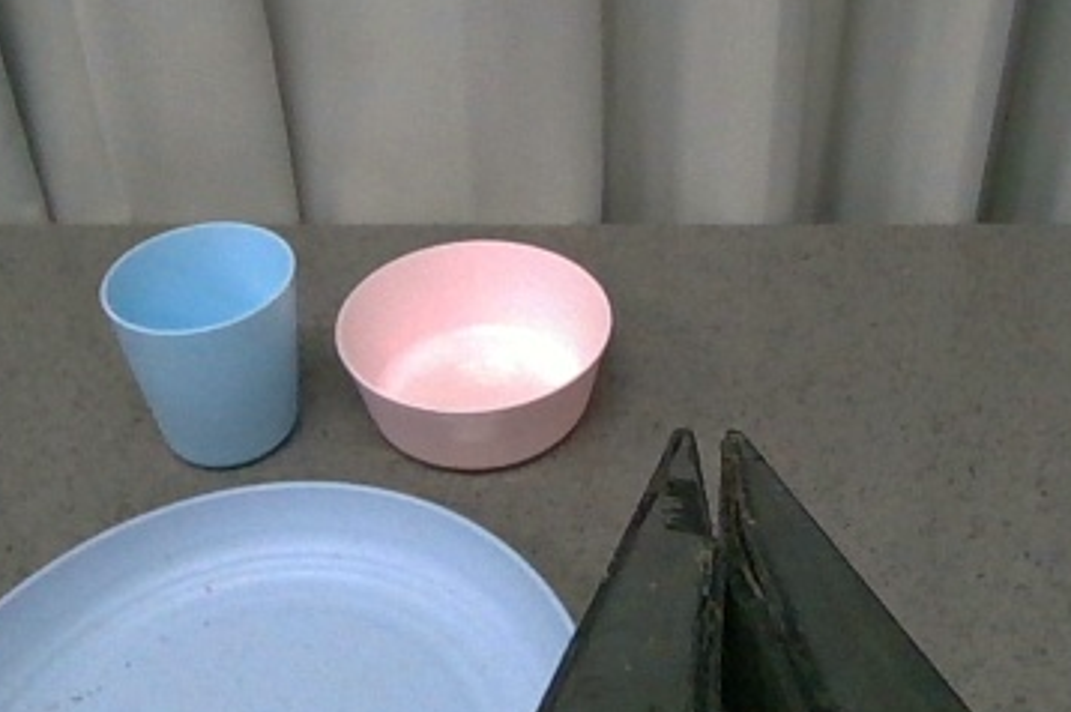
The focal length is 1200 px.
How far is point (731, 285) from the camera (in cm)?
63.0
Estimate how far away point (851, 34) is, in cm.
65.8
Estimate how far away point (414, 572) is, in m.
0.443
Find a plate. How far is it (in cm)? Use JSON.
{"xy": [261, 689], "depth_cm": 41.0}
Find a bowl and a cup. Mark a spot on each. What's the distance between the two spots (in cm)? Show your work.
Bowl: at (474, 342), depth ~ 58.1 cm
Cup: at (201, 300), depth ~ 53.1 cm
Offset in the image plane ~ 12.0 cm
Depth offset = 58.1 - 53.1 = 5.0 cm
Total distance = sqrt(offset in the image plane**2 + depth offset**2) = sqrt(12.0**2 + 5.0**2) = 13.0 cm
